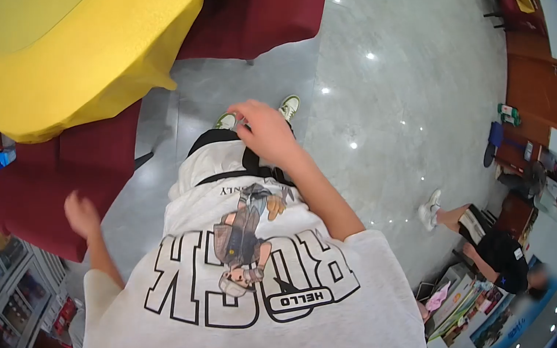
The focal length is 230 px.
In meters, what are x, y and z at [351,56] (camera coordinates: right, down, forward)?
(0.521, -0.787, 1.338)

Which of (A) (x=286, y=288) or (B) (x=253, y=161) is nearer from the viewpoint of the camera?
(A) (x=286, y=288)

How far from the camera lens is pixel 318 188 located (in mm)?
370

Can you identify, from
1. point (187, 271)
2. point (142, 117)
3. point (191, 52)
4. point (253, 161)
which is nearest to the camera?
point (187, 271)

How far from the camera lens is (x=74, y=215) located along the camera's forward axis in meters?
0.40

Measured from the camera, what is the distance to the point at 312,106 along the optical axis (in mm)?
1427

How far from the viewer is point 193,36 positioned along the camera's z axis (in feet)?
2.44

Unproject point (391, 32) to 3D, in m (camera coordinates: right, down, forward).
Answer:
(0.881, -1.035, 1.290)

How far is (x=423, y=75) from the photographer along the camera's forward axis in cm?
157.0

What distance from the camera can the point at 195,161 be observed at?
471 mm

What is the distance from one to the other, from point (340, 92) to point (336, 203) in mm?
1261

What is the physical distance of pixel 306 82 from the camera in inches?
53.57

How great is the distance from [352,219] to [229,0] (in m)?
0.85

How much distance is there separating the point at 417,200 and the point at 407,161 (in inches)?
20.68

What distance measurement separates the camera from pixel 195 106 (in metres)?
1.28

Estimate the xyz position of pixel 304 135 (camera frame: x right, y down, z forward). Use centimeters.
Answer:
(17.6, -25.3, 149.5)

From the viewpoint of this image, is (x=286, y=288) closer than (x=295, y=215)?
Yes

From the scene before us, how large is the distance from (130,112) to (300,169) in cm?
82.1

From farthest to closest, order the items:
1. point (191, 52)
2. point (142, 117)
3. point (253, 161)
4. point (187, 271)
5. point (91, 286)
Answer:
point (142, 117) → point (191, 52) → point (253, 161) → point (91, 286) → point (187, 271)

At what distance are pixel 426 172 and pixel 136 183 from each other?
8.598 ft

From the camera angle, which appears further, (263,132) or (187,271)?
(263,132)

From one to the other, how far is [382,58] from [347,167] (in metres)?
0.87

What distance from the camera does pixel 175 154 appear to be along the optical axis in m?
1.34
